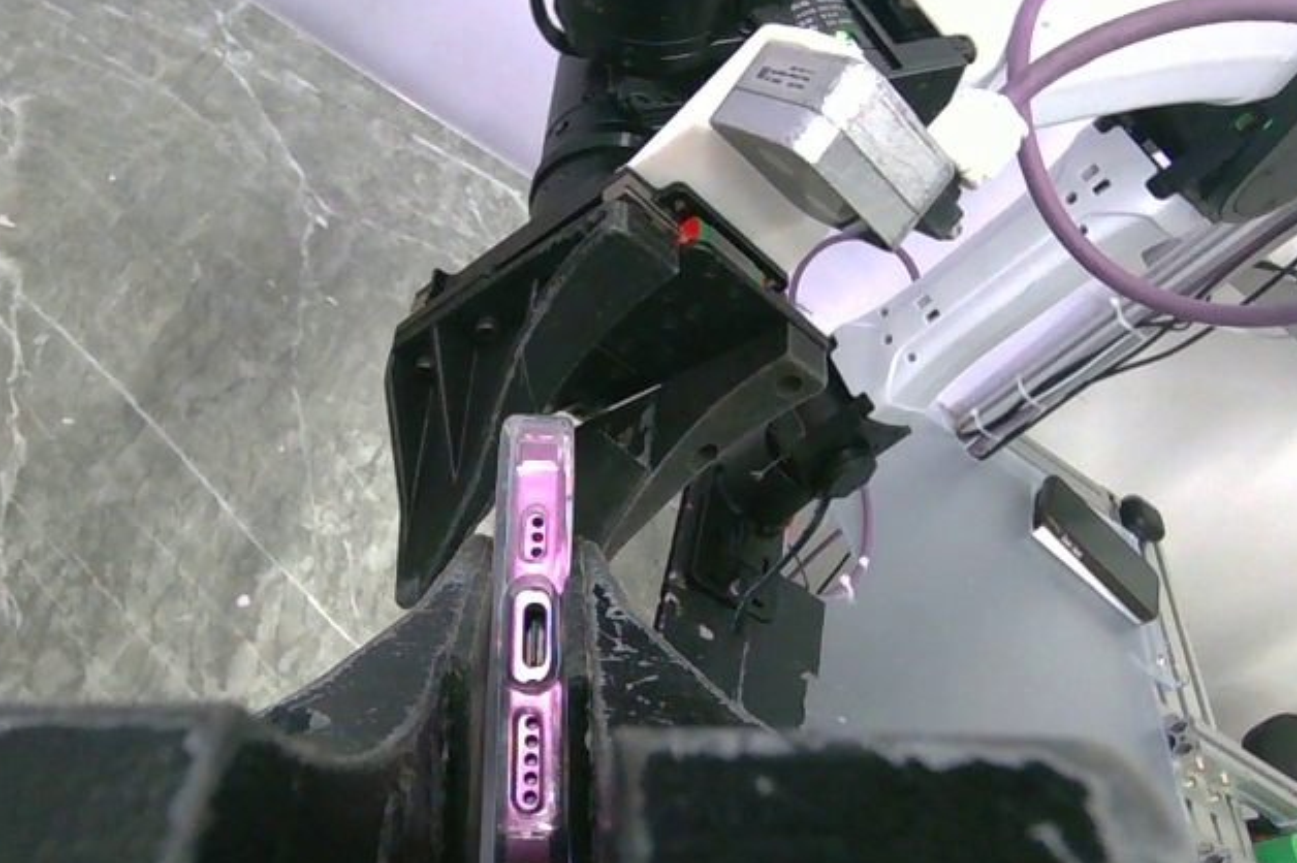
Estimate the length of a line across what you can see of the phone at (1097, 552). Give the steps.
Actual span ≈ 16.0 cm
Endpoints: (1037, 498), (1157, 606)
Span in the image = √((1157 − 1037)² + (606 − 498)²) = 161 px
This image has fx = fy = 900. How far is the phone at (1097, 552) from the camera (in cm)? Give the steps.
Depth = focal length × actual span ÷ span in the image = 900 × 16.0 ÷ 161 = 89.4 cm
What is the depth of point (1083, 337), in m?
0.802
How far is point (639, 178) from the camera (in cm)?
22.4
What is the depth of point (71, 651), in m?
0.396
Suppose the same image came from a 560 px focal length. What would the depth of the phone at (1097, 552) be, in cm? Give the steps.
Depth = focal length × actual span ÷ span in the image = 560 × 16.0 ÷ 161 = 55.7 cm
